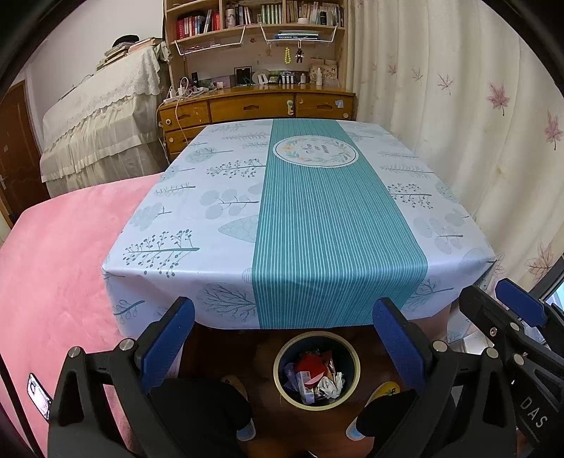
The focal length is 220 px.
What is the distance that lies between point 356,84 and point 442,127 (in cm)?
71.4

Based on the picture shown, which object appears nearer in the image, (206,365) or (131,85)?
(206,365)

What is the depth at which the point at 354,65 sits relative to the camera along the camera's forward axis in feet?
2.863

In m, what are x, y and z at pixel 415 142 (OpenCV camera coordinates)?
(0.424, -0.299, 0.540)

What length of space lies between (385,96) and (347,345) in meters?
0.890

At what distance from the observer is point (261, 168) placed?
16.64 inches

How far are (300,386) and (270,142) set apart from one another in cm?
70.2

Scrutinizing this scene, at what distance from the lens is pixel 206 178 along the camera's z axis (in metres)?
0.402

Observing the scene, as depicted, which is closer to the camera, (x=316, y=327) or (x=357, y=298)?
(x=357, y=298)

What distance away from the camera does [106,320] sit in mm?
328

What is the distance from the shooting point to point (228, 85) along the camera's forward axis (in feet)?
3.993

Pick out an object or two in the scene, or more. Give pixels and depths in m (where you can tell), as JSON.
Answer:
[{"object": "round floral emblem", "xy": [314, 150], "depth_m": 0.486}, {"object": "pink blanket", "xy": [60, 268]}]

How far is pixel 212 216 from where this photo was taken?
31.7 cm

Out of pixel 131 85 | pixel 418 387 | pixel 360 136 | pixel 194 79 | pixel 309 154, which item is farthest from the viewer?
pixel 194 79

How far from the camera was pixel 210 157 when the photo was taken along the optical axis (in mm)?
472

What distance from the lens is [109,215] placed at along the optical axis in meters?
0.539

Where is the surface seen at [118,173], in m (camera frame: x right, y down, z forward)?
(-1.058, -0.423, 1.111)

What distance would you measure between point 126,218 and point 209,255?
0.447 metres
